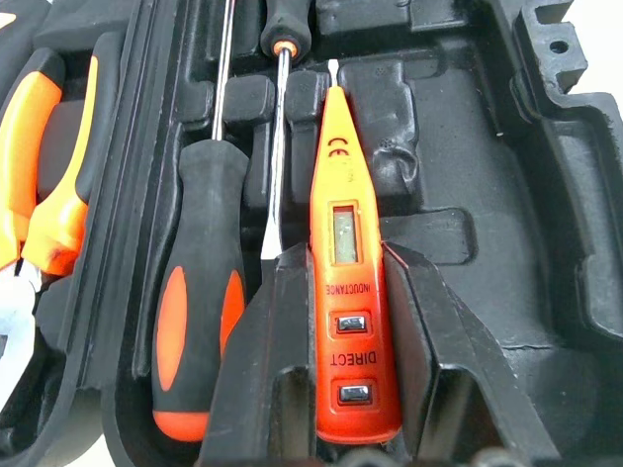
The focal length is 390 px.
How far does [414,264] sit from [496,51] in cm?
9.4

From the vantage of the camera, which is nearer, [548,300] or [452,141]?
[548,300]

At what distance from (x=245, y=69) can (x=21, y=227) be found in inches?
3.90

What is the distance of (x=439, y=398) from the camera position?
60mm

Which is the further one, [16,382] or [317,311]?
[16,382]

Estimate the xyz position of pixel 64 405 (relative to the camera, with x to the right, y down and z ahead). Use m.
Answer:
(-0.065, 0.045, 0.102)

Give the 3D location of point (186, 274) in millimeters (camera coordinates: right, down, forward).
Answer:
(-35, 11, 108)

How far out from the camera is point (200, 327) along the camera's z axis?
0.102 m

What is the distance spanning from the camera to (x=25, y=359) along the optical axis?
4.45 inches

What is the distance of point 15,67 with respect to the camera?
0.163 meters

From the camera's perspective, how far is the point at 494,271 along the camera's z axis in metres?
0.115

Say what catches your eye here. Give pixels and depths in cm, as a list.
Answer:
- slim red tester screwdriver (342, 245): 8.9 cm

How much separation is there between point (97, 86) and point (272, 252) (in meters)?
0.095

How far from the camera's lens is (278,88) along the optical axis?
13.7cm

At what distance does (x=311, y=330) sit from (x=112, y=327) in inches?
2.71

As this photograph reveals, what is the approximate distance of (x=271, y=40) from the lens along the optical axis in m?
0.147

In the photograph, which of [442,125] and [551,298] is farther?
[442,125]

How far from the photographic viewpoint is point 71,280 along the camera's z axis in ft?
0.397
